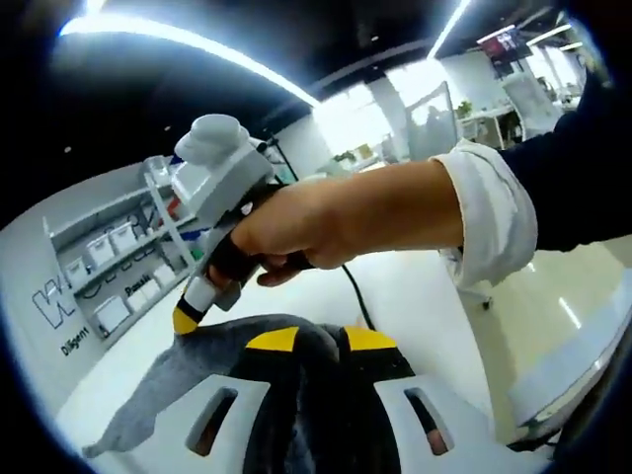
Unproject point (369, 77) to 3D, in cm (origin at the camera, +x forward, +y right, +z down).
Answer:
(414.9, 128.3, -406.9)

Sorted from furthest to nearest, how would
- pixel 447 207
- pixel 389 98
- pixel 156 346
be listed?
1. pixel 389 98
2. pixel 156 346
3. pixel 447 207

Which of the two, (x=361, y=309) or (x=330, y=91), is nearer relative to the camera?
(x=361, y=309)

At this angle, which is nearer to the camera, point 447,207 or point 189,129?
point 447,207

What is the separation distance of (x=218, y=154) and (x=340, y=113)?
5577 mm

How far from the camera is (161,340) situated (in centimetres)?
33.2

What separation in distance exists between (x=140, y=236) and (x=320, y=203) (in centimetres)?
318.8

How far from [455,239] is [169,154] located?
4195 mm

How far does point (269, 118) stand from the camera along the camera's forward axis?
14.118 ft

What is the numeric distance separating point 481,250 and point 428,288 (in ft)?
0.258

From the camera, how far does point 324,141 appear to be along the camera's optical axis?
5.049 m

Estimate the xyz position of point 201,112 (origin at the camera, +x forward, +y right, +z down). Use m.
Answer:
(2.546, -1.891, -1.991)

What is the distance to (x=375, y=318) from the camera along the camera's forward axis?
0.167 m

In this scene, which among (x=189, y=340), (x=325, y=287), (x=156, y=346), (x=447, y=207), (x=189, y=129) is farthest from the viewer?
(x=189, y=129)

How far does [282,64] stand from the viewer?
107.54 inches

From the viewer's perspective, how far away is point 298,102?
4.247 m

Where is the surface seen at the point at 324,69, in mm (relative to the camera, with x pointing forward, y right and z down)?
(3467, 99, -3573)

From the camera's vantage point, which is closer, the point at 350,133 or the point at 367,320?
the point at 367,320

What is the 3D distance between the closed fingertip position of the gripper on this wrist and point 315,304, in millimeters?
109

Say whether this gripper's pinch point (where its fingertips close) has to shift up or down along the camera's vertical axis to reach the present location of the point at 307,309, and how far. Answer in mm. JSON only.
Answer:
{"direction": "down", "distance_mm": 33}

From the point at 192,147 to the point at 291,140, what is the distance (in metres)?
5.726

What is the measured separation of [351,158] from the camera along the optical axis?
3.364 m

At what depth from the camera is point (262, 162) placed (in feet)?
0.442

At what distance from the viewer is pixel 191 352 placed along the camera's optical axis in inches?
5.33

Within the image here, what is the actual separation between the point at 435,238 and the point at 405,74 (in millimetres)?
6009

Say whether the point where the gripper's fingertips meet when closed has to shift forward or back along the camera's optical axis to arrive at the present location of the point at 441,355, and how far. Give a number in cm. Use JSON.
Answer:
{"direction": "back", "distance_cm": 2.3}

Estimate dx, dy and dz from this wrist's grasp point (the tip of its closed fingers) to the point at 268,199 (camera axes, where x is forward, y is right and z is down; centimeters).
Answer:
(0.9, -3.1, -7.4)
